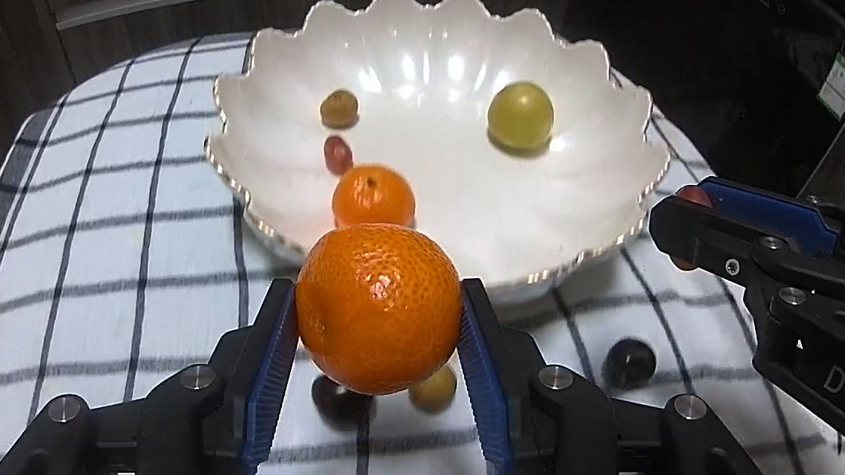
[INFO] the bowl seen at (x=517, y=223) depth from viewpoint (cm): 27.9
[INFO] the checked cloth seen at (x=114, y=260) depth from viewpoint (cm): 25.7
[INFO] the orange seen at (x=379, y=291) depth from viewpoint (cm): 10.0
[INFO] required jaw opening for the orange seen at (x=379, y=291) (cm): 4.0
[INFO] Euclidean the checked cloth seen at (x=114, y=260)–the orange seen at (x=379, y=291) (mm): 229
